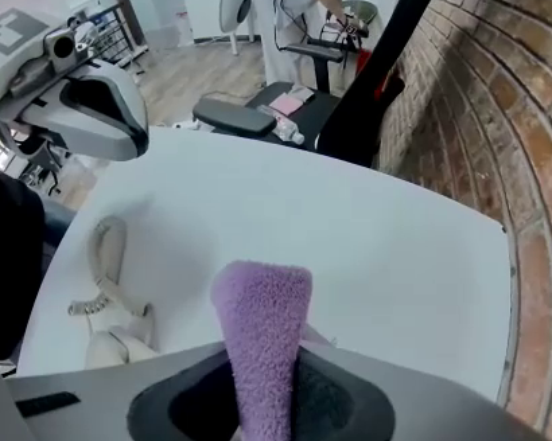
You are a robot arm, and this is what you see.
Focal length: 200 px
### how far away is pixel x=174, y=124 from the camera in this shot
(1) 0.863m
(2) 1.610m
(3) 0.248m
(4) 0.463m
2

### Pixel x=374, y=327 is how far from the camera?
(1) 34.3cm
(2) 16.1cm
2

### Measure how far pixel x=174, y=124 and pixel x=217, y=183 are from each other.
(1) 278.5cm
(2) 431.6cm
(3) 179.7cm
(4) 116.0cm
3

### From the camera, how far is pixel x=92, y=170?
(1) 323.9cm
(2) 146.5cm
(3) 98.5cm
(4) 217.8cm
2

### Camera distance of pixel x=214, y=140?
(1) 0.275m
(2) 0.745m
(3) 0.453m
1

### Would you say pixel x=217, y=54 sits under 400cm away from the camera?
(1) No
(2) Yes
2

